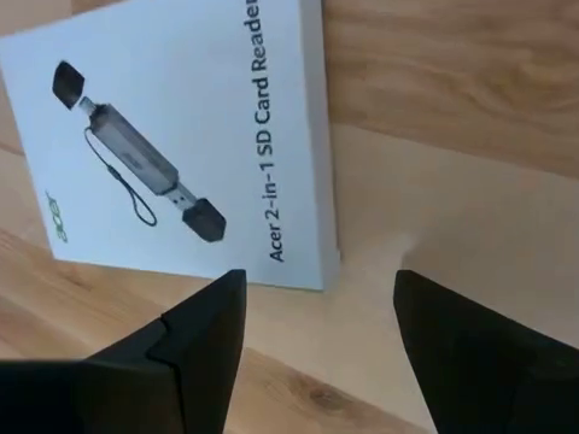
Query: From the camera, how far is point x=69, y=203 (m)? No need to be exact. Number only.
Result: 0.15
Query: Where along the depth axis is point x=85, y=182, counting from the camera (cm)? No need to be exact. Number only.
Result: 14
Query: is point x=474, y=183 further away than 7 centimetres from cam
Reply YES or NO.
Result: YES
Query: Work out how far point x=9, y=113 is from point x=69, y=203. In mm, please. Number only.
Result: 61
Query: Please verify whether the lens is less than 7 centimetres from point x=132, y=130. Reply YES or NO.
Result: NO
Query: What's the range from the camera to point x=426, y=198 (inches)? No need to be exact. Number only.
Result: 4
